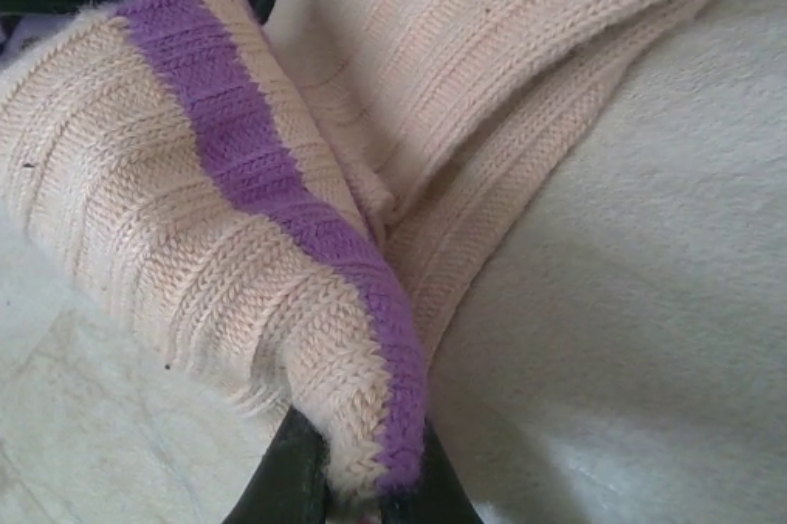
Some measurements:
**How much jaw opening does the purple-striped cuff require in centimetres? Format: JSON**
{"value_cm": 3.8}

